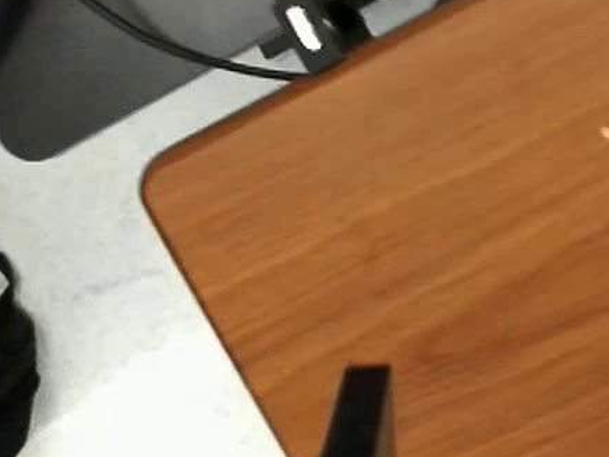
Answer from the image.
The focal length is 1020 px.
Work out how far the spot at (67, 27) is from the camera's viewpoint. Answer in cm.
Approximately 51.0cm.
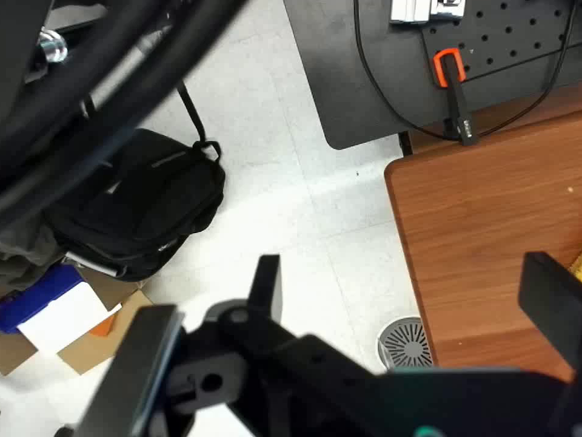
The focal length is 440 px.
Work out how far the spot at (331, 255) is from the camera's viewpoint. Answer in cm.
Approximately 143.6cm.
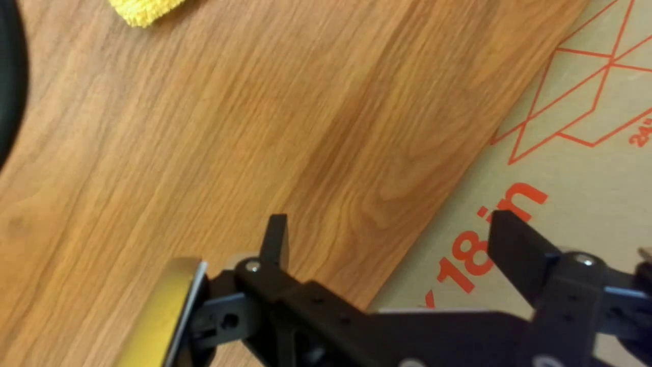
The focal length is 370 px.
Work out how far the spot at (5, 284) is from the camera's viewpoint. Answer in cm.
Approximately 23.2cm.
